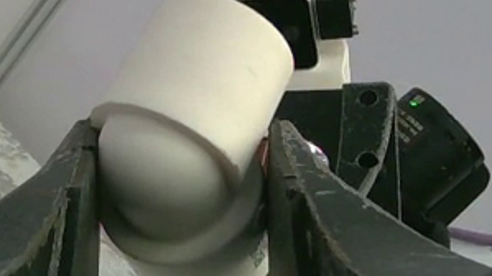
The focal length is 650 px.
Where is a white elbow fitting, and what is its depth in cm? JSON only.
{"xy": [181, 120], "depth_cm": 12.4}
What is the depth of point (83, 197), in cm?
9.9
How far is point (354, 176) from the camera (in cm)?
24.8
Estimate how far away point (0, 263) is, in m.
0.073
